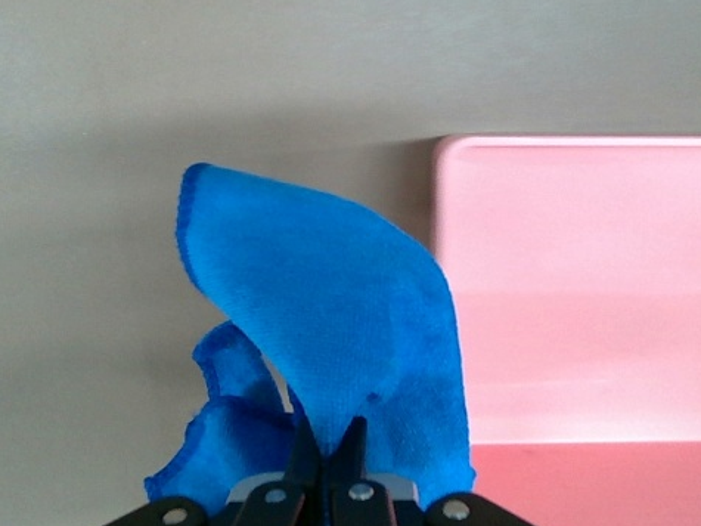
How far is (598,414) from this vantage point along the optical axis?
40.3 centimetres

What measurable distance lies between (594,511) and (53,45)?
433 mm

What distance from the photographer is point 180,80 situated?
0.34 metres

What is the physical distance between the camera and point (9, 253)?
1.229ft

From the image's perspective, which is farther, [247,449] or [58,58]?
[58,58]

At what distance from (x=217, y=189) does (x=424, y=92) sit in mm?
202

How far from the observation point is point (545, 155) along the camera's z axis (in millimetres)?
343

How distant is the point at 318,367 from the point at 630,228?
0.928 ft

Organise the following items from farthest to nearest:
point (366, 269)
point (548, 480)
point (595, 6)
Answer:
point (548, 480)
point (595, 6)
point (366, 269)

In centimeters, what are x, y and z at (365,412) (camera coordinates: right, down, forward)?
(0.4, 4.0, 15.4)

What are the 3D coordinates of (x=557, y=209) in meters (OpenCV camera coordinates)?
(0.130, -0.034, 0.353)

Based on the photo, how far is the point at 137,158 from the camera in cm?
35.2

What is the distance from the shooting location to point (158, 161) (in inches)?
13.87

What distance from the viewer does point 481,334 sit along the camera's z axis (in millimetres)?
383

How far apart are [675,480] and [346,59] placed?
13.71 inches

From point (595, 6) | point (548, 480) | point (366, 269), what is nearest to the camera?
point (366, 269)

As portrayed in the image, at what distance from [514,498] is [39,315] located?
33.6 centimetres

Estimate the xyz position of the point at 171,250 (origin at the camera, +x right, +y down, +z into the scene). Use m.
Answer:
(-0.114, -0.008, 0.371)

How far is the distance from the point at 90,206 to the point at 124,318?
78 millimetres

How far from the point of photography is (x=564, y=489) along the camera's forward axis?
376mm

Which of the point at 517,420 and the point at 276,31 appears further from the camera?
the point at 517,420

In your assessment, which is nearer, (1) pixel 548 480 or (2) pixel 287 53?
(2) pixel 287 53

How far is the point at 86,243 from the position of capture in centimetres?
37.1
